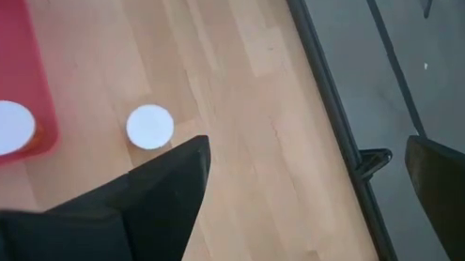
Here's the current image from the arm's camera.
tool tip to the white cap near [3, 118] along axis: 0.135 metres
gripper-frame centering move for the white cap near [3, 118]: left 0.236 metres; down 0.045 metres
